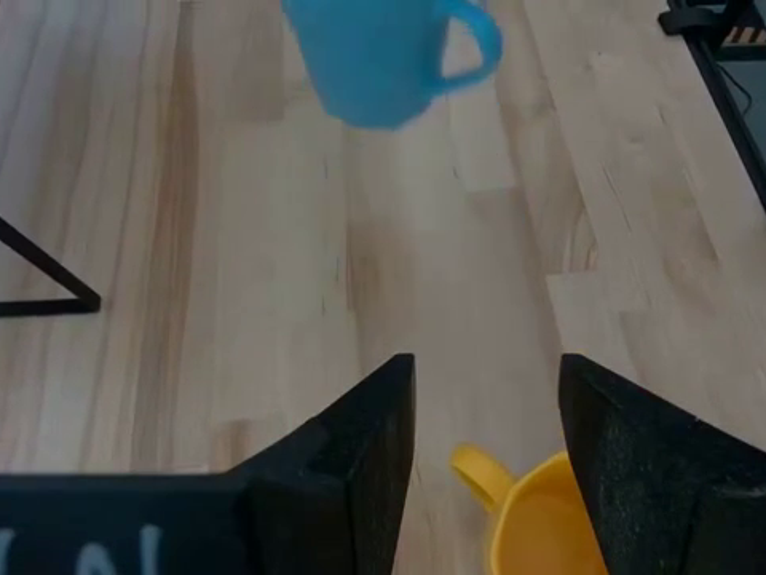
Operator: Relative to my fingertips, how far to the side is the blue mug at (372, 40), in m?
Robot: left 0.043
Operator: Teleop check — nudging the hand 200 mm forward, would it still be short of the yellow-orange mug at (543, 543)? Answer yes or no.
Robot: no
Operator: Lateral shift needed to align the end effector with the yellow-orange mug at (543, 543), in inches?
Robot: right 1.7
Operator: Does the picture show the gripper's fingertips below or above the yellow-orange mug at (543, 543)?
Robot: above
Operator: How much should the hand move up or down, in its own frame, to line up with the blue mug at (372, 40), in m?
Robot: up 0.082
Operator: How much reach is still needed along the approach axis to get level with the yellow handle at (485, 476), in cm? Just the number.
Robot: 10.0
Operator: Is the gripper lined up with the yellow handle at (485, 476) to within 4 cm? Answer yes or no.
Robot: no
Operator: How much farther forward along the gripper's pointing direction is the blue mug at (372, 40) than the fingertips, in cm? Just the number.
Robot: 14.7
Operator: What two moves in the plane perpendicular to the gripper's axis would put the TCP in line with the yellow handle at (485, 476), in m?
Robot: right 0.007 and down 0.107
